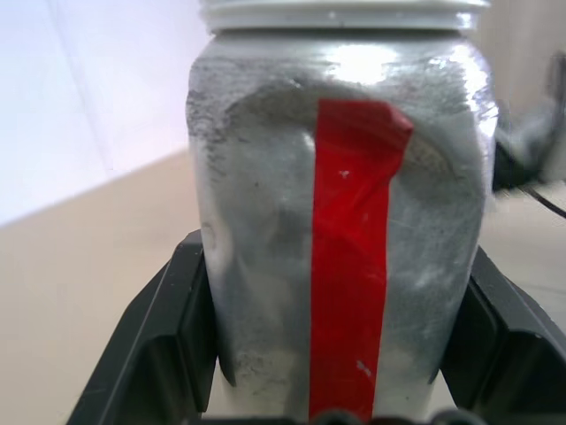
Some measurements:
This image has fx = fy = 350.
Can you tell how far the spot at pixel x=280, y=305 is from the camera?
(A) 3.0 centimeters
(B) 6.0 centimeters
B
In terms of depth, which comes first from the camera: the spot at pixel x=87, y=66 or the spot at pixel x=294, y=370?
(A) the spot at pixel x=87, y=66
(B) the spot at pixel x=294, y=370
B
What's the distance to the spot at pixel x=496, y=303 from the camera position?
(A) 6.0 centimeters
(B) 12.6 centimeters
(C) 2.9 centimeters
A
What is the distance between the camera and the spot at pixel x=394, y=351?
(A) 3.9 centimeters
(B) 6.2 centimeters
B
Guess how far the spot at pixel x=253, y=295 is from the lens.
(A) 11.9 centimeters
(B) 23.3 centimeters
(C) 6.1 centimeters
C
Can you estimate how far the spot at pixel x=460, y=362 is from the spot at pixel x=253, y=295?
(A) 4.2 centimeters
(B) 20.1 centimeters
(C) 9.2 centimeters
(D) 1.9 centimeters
A
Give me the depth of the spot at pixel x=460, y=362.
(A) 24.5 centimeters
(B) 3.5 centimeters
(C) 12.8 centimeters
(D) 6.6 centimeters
D
